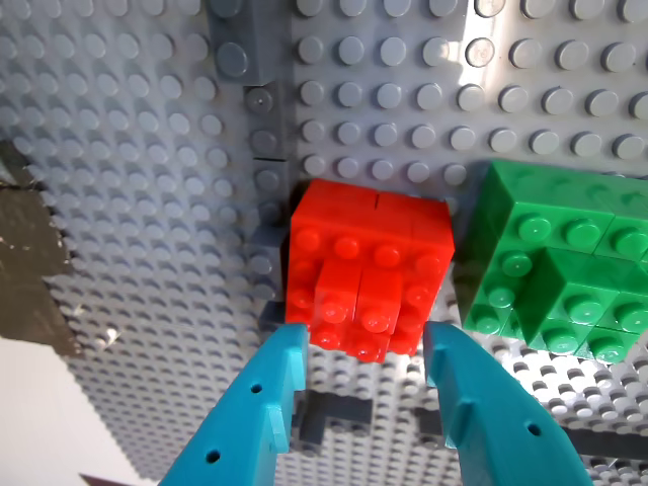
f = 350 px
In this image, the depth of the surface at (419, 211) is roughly 2.8 inches.
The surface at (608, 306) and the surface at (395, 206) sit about 1.5 inches from each other.
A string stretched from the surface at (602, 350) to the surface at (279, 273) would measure 2.4 inches.
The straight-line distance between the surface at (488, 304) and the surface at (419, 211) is 0.9 inches.
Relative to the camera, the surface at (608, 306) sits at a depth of 2.2 inches.
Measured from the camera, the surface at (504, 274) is 2.6 inches away.
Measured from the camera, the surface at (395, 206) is 2.8 inches away.
